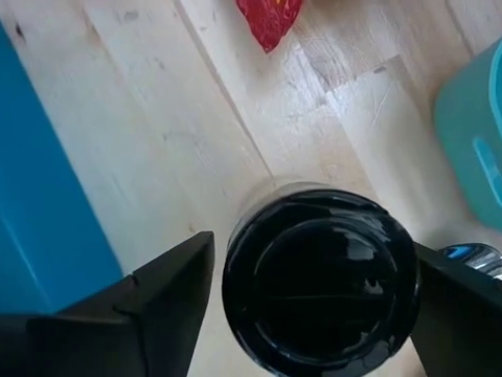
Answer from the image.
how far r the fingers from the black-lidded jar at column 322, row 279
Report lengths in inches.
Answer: About 1.4 inches straight-line.
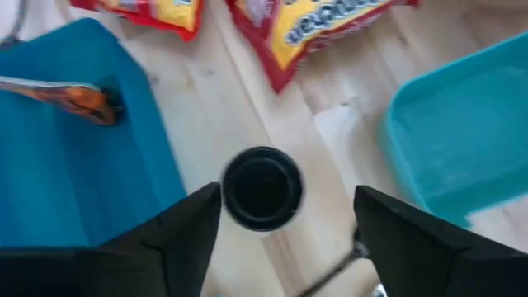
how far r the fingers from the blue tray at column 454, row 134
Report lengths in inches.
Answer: About 7.6 inches straight-line.
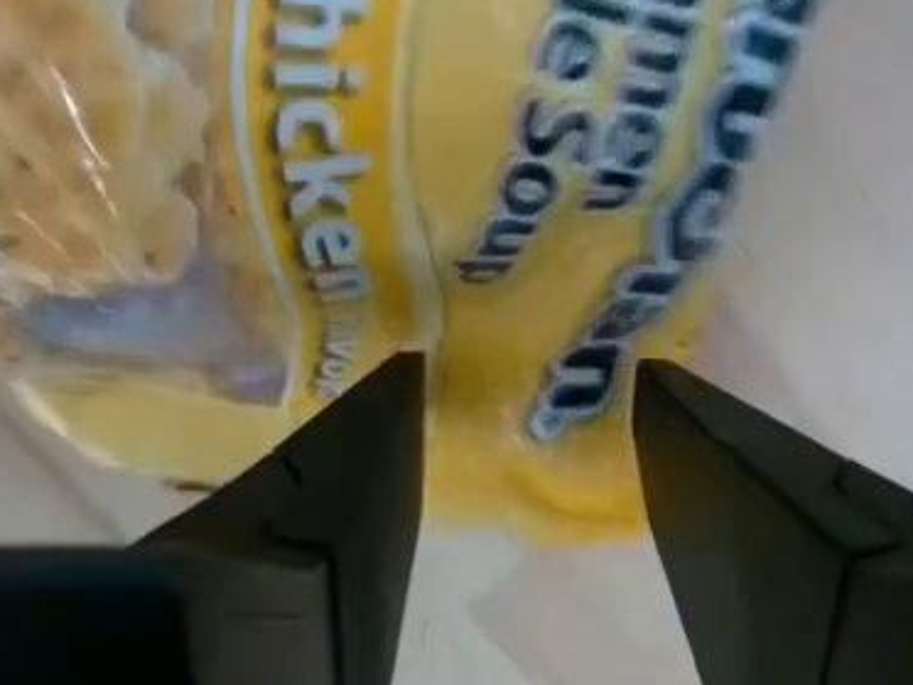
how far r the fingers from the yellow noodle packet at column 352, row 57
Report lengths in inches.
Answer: About 2.0 inches straight-line.
